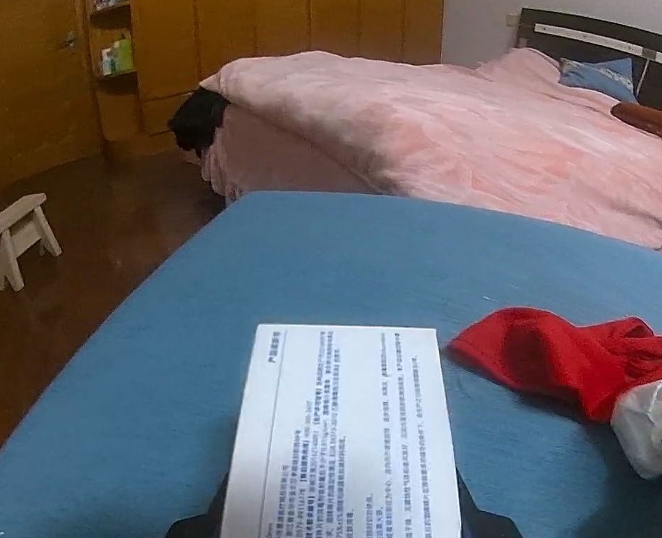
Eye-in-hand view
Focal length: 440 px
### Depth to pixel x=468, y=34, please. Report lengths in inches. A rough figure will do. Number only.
114

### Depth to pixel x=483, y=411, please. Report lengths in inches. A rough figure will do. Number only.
8

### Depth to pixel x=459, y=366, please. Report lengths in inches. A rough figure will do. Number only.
9

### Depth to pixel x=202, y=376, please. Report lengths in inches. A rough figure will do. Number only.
8

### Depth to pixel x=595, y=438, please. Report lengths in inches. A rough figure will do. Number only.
7

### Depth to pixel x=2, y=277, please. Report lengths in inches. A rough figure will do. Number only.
50

